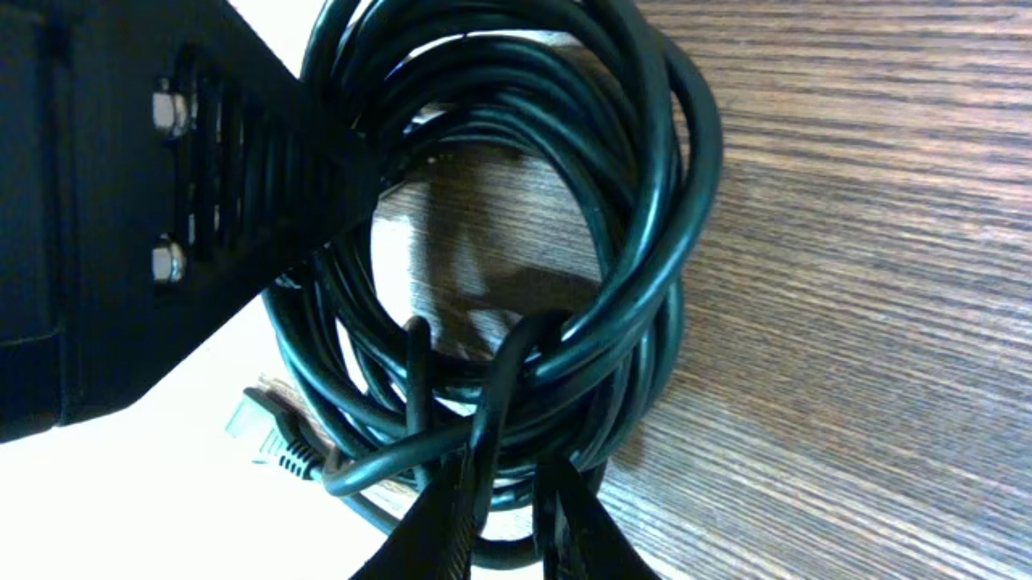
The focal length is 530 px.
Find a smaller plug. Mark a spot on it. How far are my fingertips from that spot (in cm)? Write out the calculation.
Where the fingertips would meet: at (509, 480), depth ≈ 9.5 cm
Smaller plug: at (263, 426), depth ≈ 19.3 cm
Ahead = object depth - fingertip depth = 19.3 - 9.5 = 9.8 cm
Right of the fingertips ≈ -9.2 cm
Down from the fingertips ≈ 1.6 cm
Total distance = sqrt(ahead^2 + right^2 + down^2) = sqrt(9.8^2 + (-9.2)^2 + 1.6^2) = 13.5 cm
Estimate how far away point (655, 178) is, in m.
0.087
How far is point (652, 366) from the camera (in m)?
0.104
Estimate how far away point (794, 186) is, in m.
0.103
